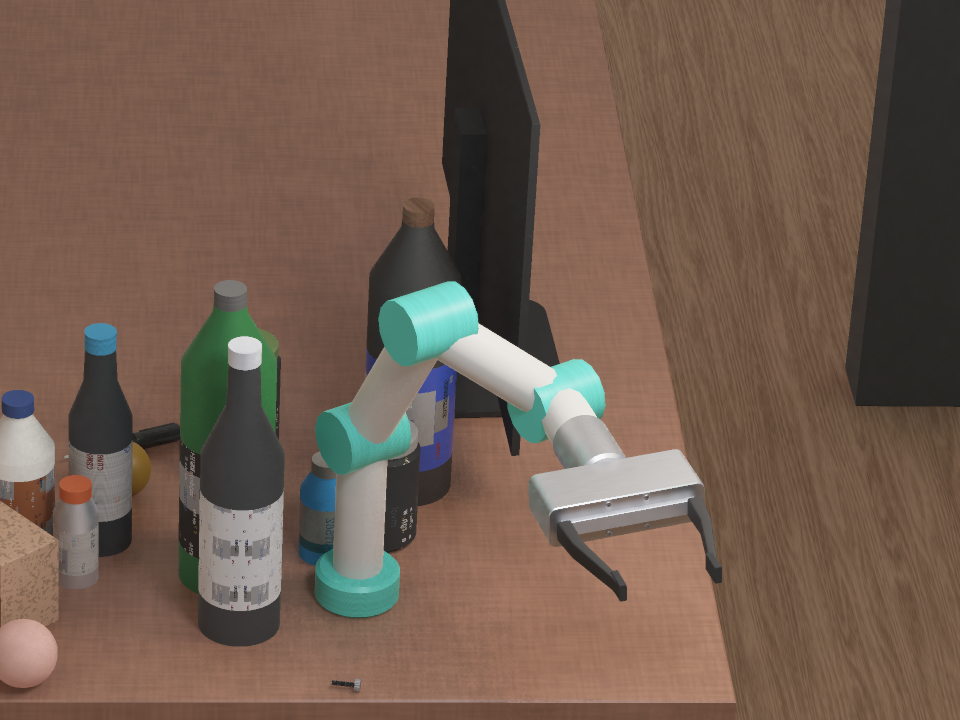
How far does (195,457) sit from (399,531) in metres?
0.240

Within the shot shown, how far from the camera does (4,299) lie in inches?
168.62

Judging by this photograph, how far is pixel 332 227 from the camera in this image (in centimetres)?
444.6

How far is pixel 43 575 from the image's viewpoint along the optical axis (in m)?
3.752

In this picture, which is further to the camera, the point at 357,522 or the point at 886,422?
the point at 886,422

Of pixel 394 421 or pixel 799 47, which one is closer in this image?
pixel 394 421

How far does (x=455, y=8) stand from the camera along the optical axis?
4.285 meters

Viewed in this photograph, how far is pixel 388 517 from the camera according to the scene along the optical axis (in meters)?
3.887

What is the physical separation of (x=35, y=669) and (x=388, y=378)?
41.0cm

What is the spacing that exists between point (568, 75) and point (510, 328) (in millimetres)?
911

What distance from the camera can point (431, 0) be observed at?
4.929m

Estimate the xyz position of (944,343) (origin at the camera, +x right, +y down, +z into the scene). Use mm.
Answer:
(609, -22, 5378)

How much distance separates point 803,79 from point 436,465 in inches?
93.39

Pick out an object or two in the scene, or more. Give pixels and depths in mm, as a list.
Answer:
- bottle (76, 533): 3806 mm

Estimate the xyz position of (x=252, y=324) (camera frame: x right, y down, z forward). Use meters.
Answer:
(-0.207, -0.032, 3.728)

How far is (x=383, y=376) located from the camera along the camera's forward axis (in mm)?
3653

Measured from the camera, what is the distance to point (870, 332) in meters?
5.362

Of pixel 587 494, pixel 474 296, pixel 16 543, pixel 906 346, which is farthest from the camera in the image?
pixel 906 346
